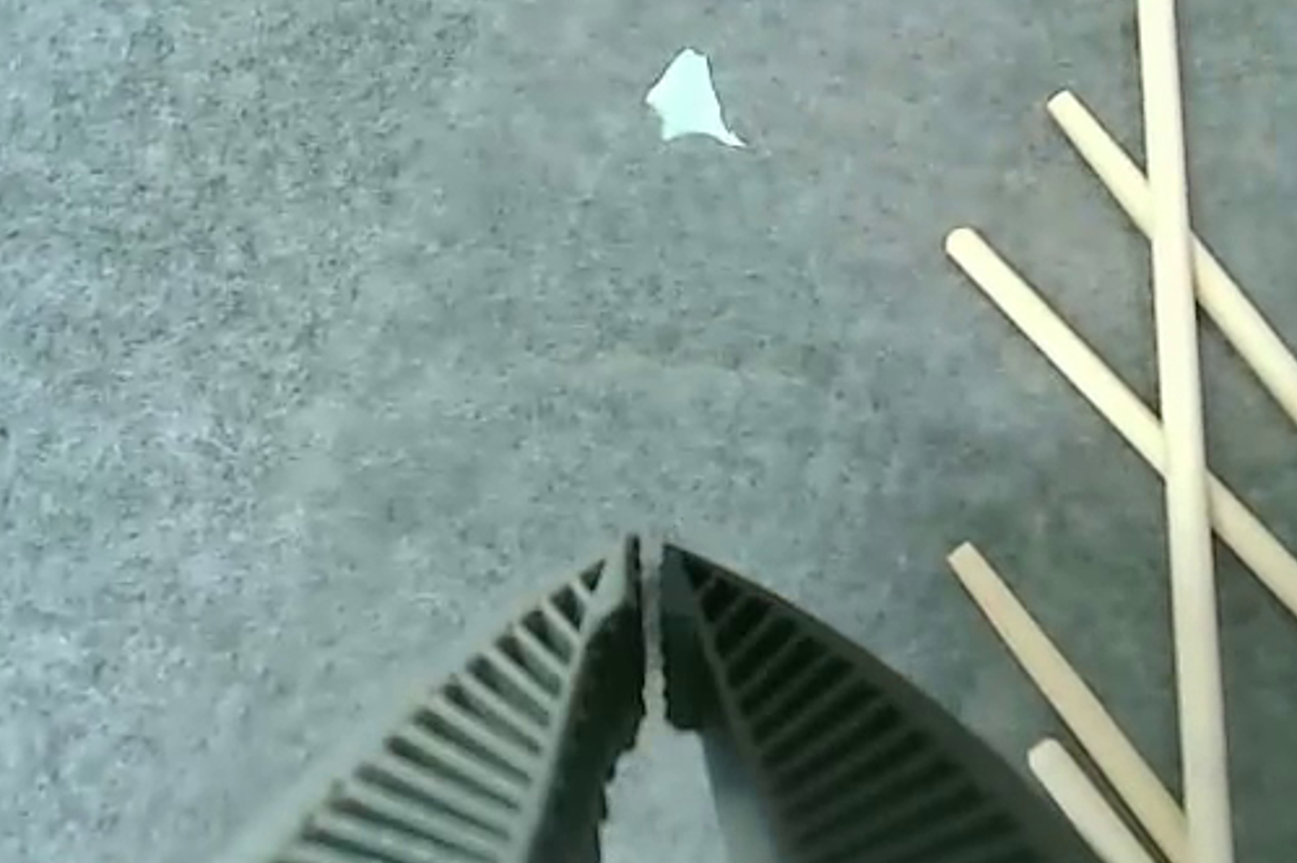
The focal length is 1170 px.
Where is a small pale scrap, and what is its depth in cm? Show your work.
Location: (687, 100)
Endpoints: (659, 121), (716, 96)
Size in the image = √((716 − 659)² + (121 − 96)²) = 62 px
Actual size ≈ 1.0 cm
Depth = focal length × actual size / size in the image = 1170 × 1.0 / 62 = 18.9 cm
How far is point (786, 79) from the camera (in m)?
0.193
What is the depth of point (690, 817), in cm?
16.6
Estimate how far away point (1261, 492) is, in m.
0.165
